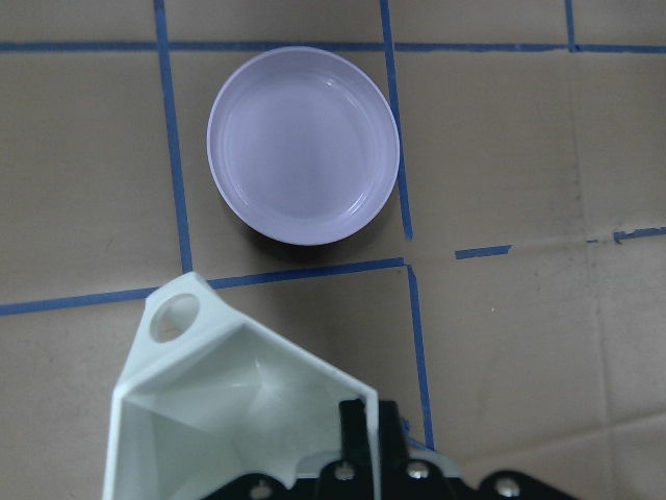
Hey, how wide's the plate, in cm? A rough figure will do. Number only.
20

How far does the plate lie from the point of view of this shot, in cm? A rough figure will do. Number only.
51

